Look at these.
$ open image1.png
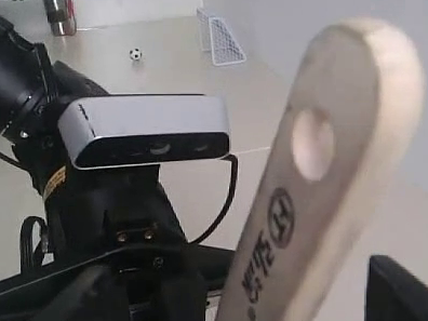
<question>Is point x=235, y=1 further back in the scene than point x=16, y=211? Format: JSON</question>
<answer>{"answer": true}</answer>
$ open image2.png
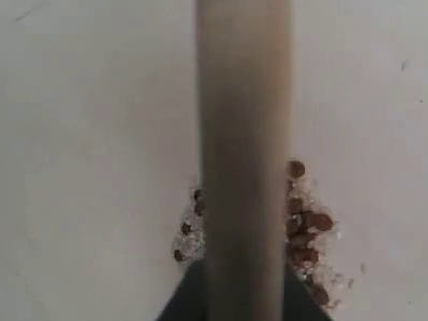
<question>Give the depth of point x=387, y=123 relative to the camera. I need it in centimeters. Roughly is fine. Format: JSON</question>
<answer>{"answer_cm": 22}</answer>
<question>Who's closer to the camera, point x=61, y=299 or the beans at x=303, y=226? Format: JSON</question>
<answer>{"answer": "beans at x=303, y=226"}</answer>
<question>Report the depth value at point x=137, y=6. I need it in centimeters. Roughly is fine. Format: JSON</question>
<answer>{"answer_cm": 36}</answer>
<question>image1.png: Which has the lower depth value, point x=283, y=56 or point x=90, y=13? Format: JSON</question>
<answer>{"answer": "point x=283, y=56"}</answer>
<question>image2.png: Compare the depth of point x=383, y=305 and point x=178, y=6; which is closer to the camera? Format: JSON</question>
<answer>{"answer": "point x=383, y=305"}</answer>
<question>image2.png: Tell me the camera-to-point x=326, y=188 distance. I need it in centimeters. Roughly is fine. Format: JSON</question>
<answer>{"answer_cm": 23}</answer>
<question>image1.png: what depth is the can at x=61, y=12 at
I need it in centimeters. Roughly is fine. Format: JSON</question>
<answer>{"answer_cm": 193}</answer>
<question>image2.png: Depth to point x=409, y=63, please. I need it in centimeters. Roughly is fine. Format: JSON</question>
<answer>{"answer_cm": 22}</answer>
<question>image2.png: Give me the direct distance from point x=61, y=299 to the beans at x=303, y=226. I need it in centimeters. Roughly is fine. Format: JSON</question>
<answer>{"answer_cm": 21}</answer>
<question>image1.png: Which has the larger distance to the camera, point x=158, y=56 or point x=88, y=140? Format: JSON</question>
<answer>{"answer": "point x=158, y=56"}</answer>
